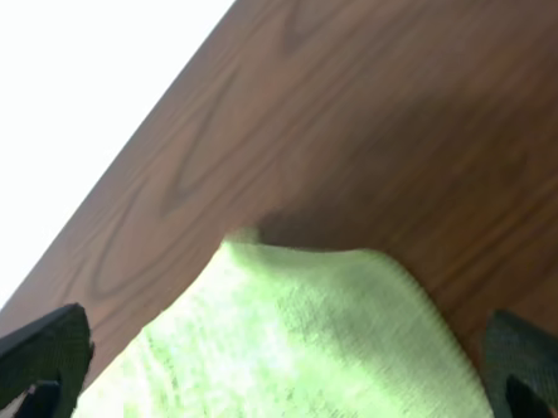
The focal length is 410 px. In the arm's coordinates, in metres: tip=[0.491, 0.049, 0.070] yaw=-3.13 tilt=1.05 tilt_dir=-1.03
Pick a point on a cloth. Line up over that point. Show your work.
Cloth: at (297, 331)
Where the gripper would land: (422, 351)
Gap right in the image ≈ -0.051 m
Gap up in the image ≈ 0.010 m
Image right, in the arm's axes = (cos(yaw), sin(yaw)) = (cos(-3.13), sin(-3.13)) = (-1.000, -0.012)
Image up, in the arm's axes = (-sin(yaw), cos(yaw)) = (0.012, -1.000)
Move = gap right × image right + gap up × image up = -0.051 × (-1.000, -0.012) + 0.010 × (0.012, -1.000) = (0.051, -0.009) m
Goal = tip + move = (0.491, 0.049) + (0.051, -0.009) = (0.542, 0.040) m
Distance to move = √(0.051² + (-0.009)²) = 0.052 m
Lined up already (within 0.02 m)? 0.052 ≥ 0.02, so no
